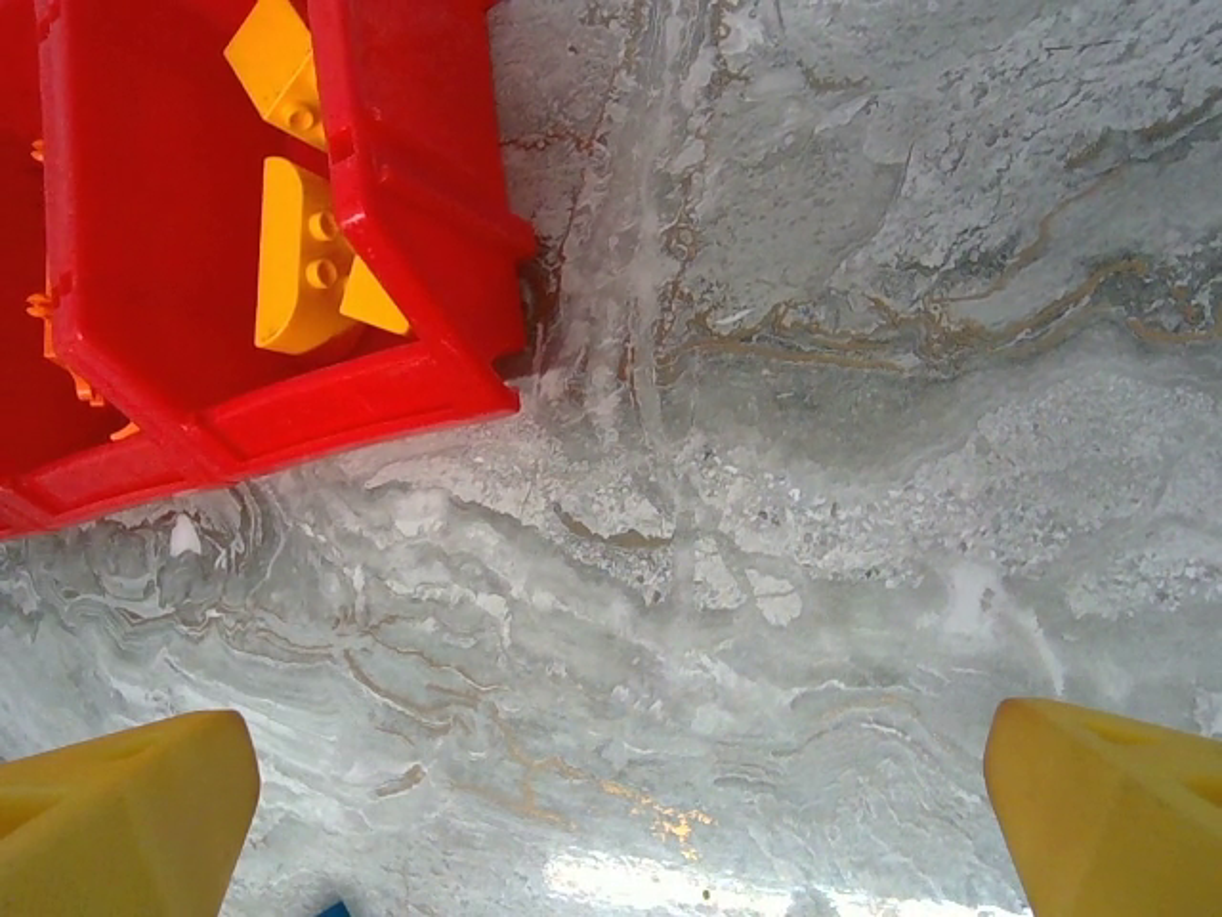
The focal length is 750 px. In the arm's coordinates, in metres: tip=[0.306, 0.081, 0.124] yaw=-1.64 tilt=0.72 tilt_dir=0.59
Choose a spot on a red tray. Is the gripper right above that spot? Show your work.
Red tray: at (142, 201)
Where the gripper would land: (827, 636)
Error right in the picture ~ -0.181 m
Error up in the picture ~ 0.131 m
Picture right, in the arm's axes = (cos(yaw), sin(yaw)) = (cos(-1.64), sin(-1.64)) = (-0.069, -0.998)
Picture up, in the arm's axes = (-sin(yaw), cos(yaw)) = (0.998, -0.069)
Move = error right * picture right + error up * picture up = -0.181 * (-0.069, -0.998) + 0.131 * (0.998, -0.069) = (0.143, 0.172) m
Target = tip + move = (0.306, 0.081) + (0.143, 0.172) = (0.449, 0.253) m
Distance to move = sqrt(0.143**2 + 0.172**2) = 0.224 m
Lined up (within 0.02 m)? 0.224 >= 0.02, so no
